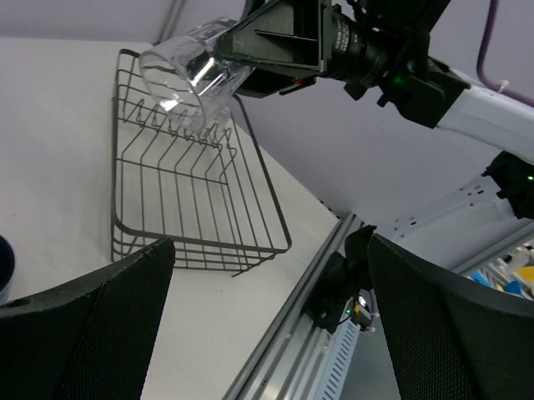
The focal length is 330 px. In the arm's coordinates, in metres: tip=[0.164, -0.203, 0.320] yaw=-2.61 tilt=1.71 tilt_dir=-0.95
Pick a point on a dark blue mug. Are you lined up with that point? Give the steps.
Dark blue mug: at (6, 252)
Where the gripper would land if lowered straight down: below the image
Gap right in the image ≈ -0.145 m
Gap up in the image ≈ 0.096 m
Image right, in the arm's axes = (cos(yaw), sin(yaw)) = (cos(-2.61), sin(-2.61)) = (-0.862, -0.507)
Image up, in the arm's axes = (-sin(yaw), cos(yaw)) = (0.507, -0.862)
Move = gap right × image right + gap up × image up = -0.145 × (-0.862, -0.507) + 0.096 × (0.507, -0.862) = (0.174, -0.009) m
Goal = tip + move = (0.164, -0.203) + (0.174, -0.009) = (0.338, -0.212) m
Distance to move = √(0.174² + (-0.009)²) = 0.174 m
Lined up (within 0.02 m)? 0.174 ≥ 0.02, so no
